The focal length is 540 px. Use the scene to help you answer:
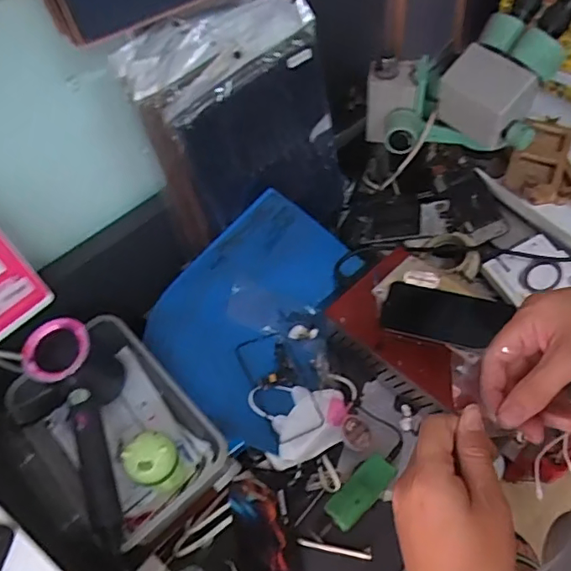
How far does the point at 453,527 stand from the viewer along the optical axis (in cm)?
31.9

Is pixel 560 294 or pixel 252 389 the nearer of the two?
pixel 560 294

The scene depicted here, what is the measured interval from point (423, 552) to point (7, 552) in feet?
1.12

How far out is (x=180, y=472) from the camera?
613mm

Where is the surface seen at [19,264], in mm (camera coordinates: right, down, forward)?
(-293, -21, 628)

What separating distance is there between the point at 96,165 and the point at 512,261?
1.917 feet

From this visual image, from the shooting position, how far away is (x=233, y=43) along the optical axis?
1.962ft

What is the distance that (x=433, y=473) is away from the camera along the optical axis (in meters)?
0.34

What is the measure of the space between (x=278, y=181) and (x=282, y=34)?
7.73 inches

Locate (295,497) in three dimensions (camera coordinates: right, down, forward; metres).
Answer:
(0.014, 0.272, 0.676)

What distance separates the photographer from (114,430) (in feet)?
2.17

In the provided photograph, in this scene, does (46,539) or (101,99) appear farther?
(101,99)

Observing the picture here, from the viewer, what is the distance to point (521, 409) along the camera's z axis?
0.38 metres

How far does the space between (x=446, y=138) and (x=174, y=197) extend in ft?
1.40

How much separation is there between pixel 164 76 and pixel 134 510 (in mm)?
473

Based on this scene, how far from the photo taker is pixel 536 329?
1.247 ft

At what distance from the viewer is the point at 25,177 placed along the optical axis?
67.9 centimetres

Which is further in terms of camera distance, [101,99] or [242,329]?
[242,329]

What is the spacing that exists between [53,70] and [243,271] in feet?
1.03

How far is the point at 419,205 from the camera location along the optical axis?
35.60 inches

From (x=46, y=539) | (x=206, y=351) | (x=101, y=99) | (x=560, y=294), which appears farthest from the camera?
(x=206, y=351)

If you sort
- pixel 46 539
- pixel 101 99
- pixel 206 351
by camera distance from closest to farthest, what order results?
pixel 46 539 < pixel 101 99 < pixel 206 351

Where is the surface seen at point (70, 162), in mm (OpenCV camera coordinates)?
(-258, -146, 690)
